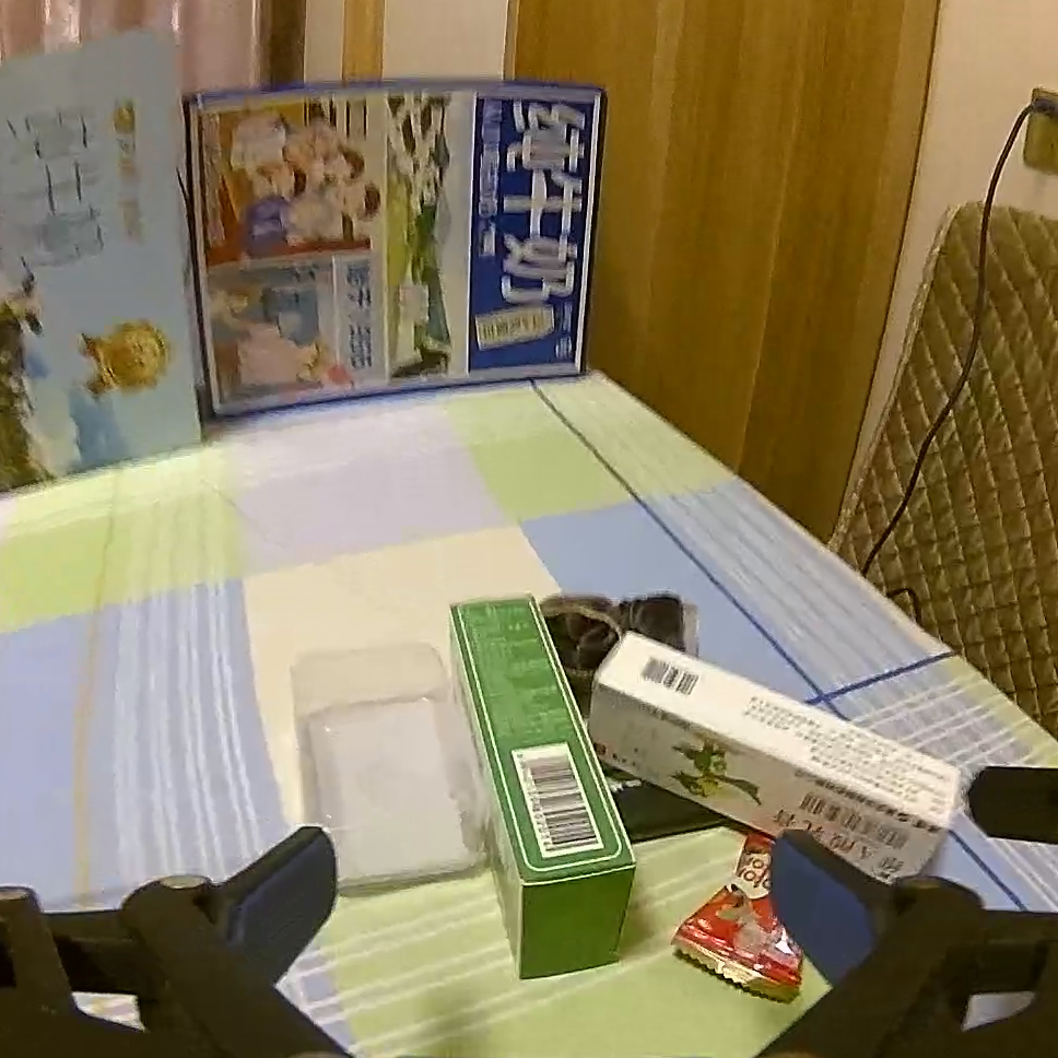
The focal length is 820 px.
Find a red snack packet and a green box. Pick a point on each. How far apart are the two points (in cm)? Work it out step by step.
Red snack packet: pixel (737, 938), depth ≈ 23.1 cm
Green box: pixel (561, 848), depth ≈ 20.4 cm
Gap across the image ≈ 6.5 cm
Depth gap = 23.1 - 20.4 = 2.7 cm
Total distance = √(gap across the image² + depth gap²) = √(6.5² + 2.7²) = 7.0 cm
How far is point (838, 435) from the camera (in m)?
0.95
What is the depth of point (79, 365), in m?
0.41
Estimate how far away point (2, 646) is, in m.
0.32
